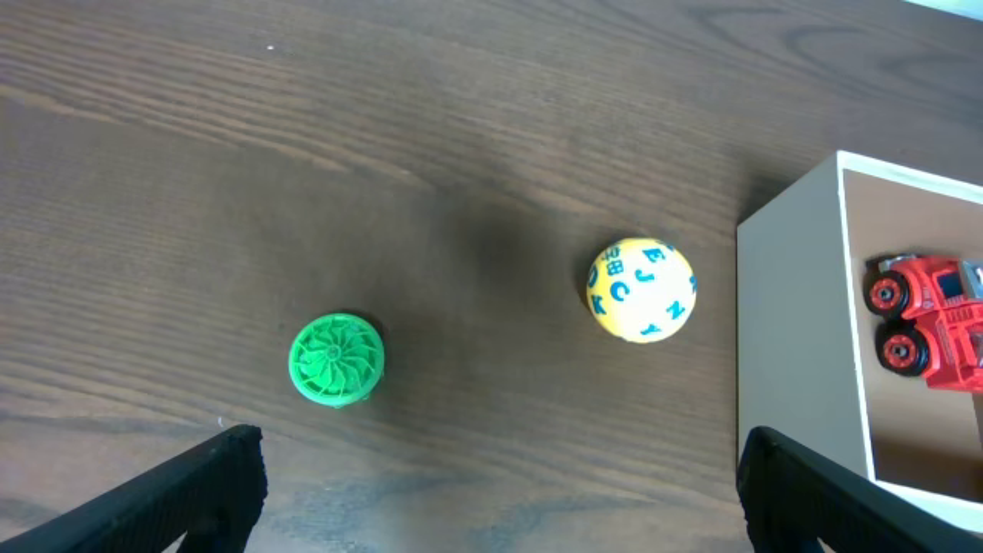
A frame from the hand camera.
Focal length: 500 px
Question: What move, in meters along the camera axes (x right, y down, z forward), would bring the gripper's fingertips exactly to the yellow ball?
Answer: (0.083, -0.033, 0.188)

Question: Please provide the x, y, z coordinates, in meters, of the green round toy in a frame centered at the closed fingertips of the gripper and aligned with the camera (x right, y down, z forward).
Answer: (-0.088, 0.013, 0.181)

